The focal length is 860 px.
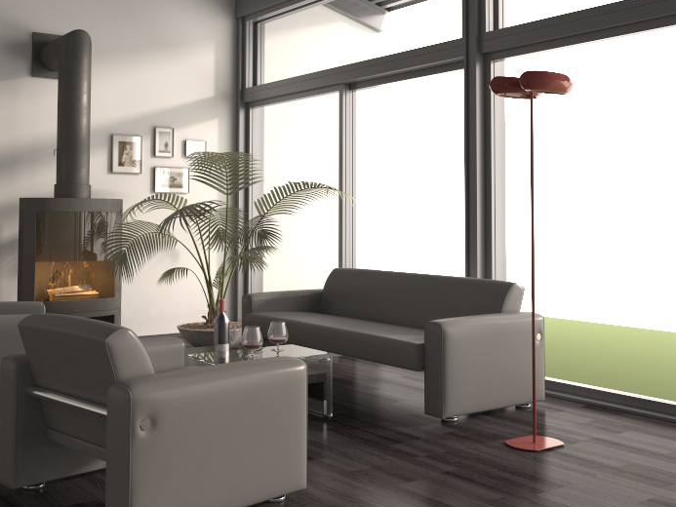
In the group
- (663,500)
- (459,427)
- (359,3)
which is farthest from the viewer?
(359,3)

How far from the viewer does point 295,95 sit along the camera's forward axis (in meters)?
7.75

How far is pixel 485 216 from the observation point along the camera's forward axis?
19.5 feet

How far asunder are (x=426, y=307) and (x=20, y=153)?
383 cm

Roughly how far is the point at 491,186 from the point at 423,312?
100 cm

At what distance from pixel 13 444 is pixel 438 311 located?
2867mm

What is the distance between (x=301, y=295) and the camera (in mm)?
6460

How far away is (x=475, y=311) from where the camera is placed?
529cm

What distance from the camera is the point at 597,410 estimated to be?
5.05 m

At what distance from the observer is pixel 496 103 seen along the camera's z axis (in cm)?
589

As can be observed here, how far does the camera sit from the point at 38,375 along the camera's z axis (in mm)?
3404

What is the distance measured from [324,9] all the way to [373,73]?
262 cm

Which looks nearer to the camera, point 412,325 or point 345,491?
point 345,491

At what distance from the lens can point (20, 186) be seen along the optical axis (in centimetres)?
725

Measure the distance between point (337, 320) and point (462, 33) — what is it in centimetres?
218

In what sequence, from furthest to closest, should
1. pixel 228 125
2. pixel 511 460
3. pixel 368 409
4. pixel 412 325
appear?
pixel 228 125 → pixel 412 325 → pixel 368 409 → pixel 511 460

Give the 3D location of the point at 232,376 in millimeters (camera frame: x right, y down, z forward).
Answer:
(-382, 443, 3169)

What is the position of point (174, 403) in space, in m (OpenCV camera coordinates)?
(-0.56, 0.50, 2.97)

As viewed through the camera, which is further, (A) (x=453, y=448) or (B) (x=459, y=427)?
(B) (x=459, y=427)

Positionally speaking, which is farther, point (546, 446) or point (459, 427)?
point (459, 427)

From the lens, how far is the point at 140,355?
10.0ft

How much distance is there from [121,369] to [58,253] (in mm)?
4049

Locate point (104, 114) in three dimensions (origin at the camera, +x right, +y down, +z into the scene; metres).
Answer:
(-2.10, -1.25, 7.66)
